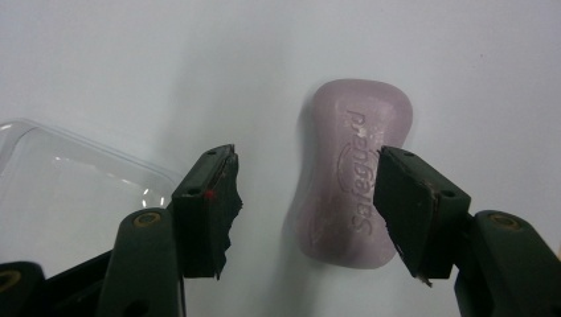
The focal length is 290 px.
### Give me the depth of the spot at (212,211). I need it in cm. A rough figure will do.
approximately 8 centimetres

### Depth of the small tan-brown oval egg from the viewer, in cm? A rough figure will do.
no small tan-brown oval egg visible

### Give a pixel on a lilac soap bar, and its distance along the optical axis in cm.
(349,178), 13 centimetres

